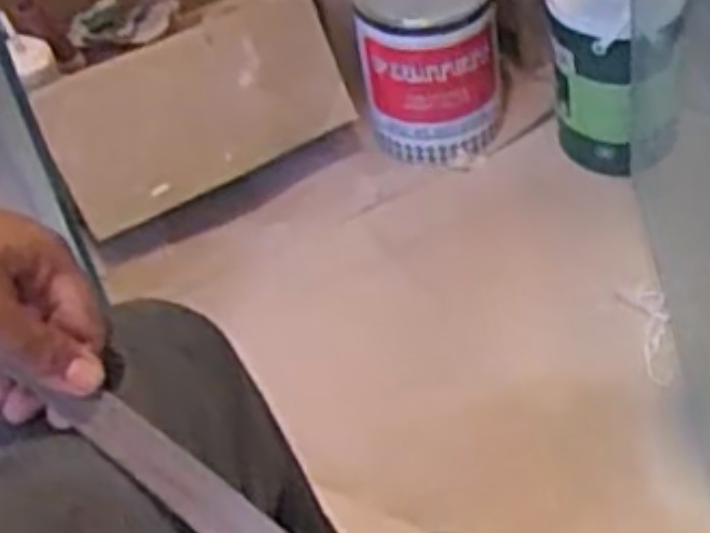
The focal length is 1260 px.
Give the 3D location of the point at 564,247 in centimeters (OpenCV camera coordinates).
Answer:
(23.8, -2.2, 141.4)

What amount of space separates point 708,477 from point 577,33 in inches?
19.91

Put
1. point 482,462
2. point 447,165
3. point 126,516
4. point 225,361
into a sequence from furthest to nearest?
point 447,165
point 482,462
point 225,361
point 126,516

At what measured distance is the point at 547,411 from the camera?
1246mm

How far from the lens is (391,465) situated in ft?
4.02

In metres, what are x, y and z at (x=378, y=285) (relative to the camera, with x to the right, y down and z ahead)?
(0.027, 0.021, 1.406)

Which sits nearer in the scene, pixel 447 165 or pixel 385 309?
pixel 385 309

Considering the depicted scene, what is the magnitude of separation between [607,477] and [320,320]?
1.190ft

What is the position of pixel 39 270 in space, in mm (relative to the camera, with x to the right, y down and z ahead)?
(-139, 1, 587)

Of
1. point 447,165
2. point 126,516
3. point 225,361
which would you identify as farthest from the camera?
point 447,165

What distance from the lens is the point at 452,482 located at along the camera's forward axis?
120.9 cm

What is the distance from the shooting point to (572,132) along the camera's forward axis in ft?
4.85

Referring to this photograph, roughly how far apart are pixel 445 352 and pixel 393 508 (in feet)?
0.62

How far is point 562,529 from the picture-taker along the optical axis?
115.9 cm

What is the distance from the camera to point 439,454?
1.23 m

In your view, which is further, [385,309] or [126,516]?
[385,309]

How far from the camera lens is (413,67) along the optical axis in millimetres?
1477

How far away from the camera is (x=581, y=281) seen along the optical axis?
1368mm

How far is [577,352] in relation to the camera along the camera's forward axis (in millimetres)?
1297

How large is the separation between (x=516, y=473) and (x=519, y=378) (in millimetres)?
116

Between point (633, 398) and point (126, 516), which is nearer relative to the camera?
point (126, 516)

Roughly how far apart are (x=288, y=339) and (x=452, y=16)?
414mm

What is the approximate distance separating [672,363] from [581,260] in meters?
0.20
